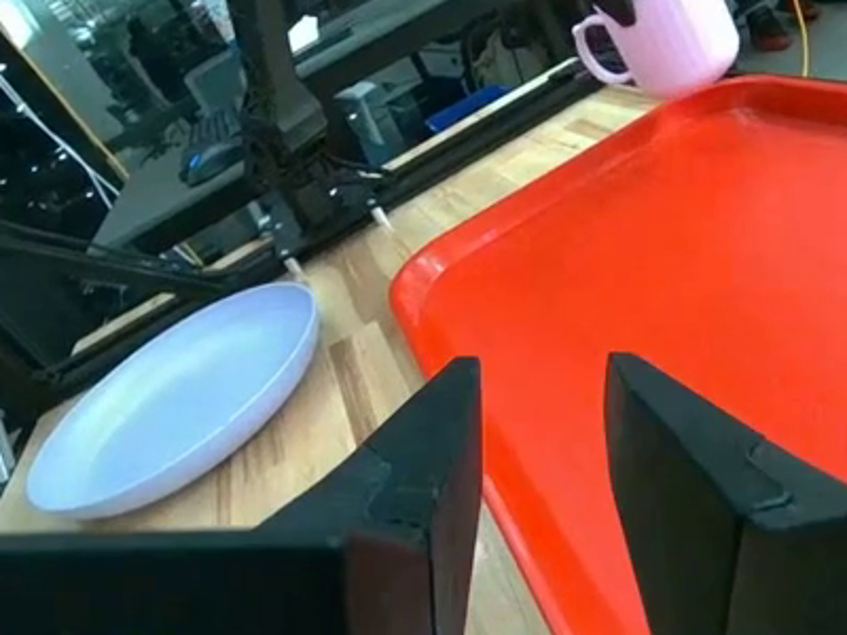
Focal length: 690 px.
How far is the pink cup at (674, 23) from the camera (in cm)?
49.9
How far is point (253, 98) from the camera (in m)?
0.67
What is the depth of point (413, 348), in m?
0.46
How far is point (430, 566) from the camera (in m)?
0.06
